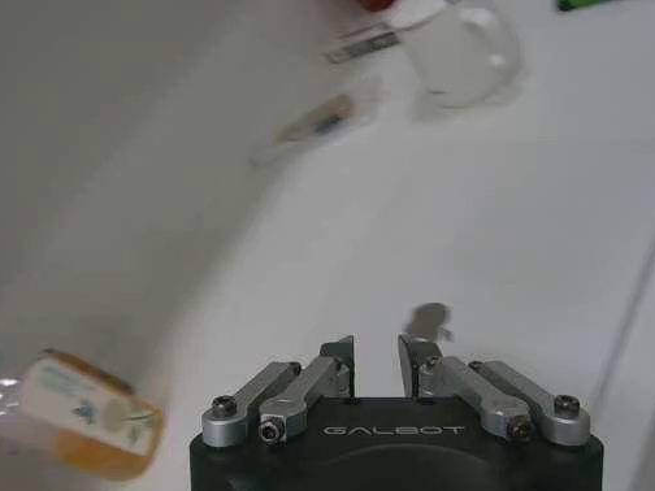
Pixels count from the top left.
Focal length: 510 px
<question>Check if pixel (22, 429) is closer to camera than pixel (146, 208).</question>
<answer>Yep.</answer>
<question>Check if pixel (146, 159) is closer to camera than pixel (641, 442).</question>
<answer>Nope.</answer>
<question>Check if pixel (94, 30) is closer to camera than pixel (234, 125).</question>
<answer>Yep.</answer>
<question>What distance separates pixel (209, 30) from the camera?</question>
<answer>0.654 meters.</answer>
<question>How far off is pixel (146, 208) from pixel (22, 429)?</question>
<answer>That's roughly 0.296 meters.</answer>
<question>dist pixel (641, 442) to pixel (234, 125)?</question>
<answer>Just about 0.589 meters.</answer>
